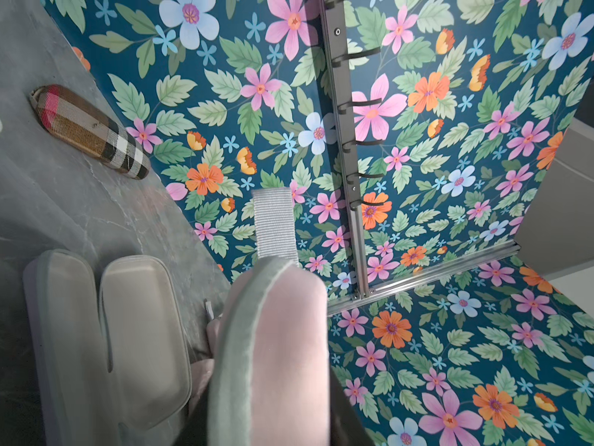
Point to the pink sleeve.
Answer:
[280, 347]

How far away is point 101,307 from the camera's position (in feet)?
0.837

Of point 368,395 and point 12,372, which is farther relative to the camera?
point 368,395

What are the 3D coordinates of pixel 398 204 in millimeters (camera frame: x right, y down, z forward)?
(270, -47, 694)

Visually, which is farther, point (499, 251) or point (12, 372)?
point (499, 251)

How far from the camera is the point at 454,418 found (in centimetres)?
66.6

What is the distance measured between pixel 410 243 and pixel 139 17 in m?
0.826

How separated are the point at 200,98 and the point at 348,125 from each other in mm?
285

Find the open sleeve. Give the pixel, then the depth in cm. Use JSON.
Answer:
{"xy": [107, 328], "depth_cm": 25.4}

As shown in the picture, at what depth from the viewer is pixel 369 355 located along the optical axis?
81.1 centimetres

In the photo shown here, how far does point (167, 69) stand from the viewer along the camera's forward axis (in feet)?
1.312

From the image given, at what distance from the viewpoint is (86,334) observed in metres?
0.228

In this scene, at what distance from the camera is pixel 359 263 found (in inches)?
30.91

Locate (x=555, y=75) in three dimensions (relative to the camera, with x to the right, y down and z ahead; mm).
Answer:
(541, -290, 571)

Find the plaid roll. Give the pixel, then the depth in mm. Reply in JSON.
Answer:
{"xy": [87, 132], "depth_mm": 273}

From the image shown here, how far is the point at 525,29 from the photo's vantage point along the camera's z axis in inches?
19.48

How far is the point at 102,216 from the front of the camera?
0.296 m

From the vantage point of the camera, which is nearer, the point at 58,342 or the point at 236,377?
the point at 236,377

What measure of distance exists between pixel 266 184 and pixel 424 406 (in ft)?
2.282

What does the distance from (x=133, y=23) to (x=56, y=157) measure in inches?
9.36
